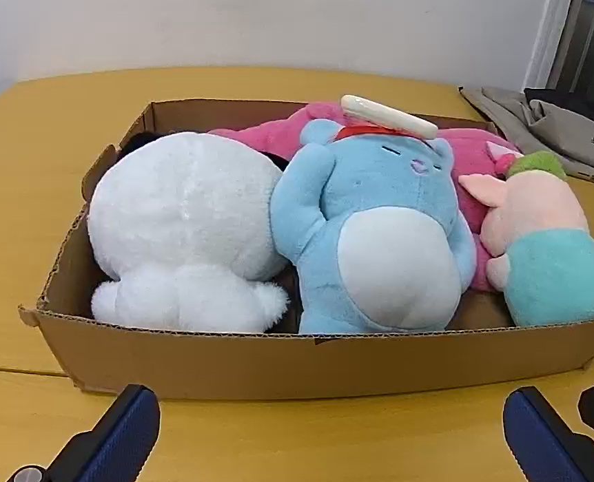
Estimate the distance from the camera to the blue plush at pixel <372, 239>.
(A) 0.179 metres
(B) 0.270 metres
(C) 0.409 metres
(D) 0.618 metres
(B)
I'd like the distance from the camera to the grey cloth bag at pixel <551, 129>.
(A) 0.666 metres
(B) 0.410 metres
(A)
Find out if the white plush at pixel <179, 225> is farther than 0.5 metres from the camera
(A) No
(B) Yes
(A)
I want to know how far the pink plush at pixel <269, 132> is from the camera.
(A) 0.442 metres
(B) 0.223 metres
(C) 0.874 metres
(A)
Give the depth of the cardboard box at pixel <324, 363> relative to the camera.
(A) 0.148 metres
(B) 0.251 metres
(B)
